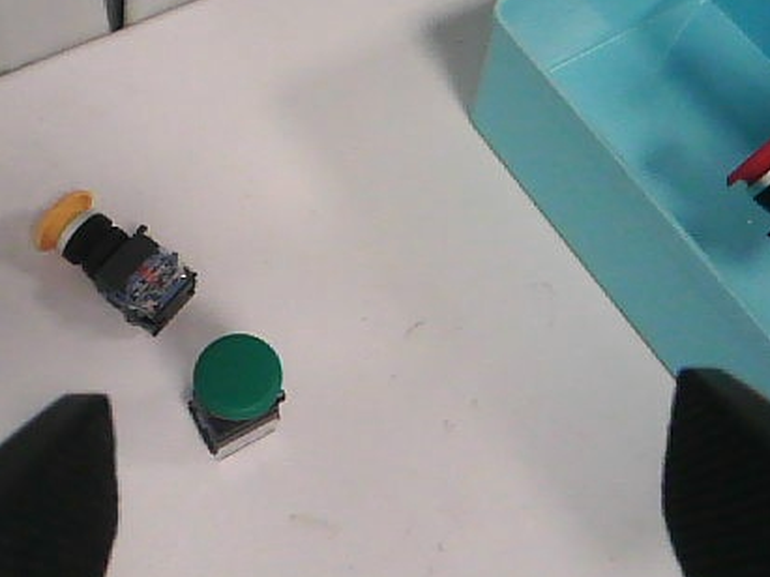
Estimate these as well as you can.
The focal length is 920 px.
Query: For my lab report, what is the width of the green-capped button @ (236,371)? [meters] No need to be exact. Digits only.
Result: 0.04
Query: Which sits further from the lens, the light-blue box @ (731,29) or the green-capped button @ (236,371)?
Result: light-blue box
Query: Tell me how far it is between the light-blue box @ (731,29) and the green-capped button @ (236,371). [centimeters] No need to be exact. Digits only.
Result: 44
